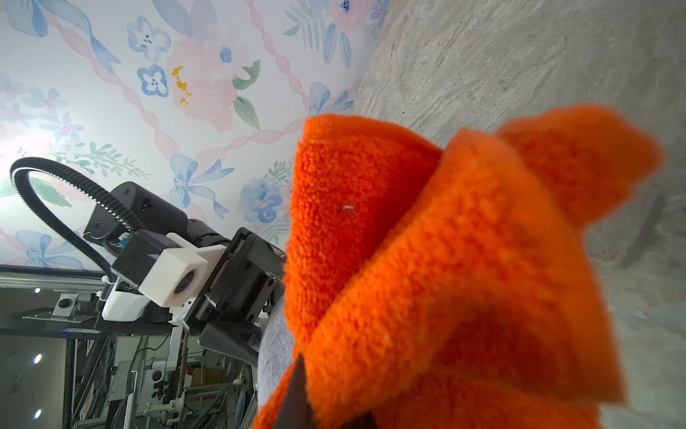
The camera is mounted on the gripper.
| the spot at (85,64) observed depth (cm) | 48.2 |
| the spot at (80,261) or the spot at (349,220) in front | spot at (349,220) |
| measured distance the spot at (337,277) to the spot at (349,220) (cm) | 1.7 |
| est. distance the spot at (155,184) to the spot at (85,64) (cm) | 25.6 |
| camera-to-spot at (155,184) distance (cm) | 62.2 |
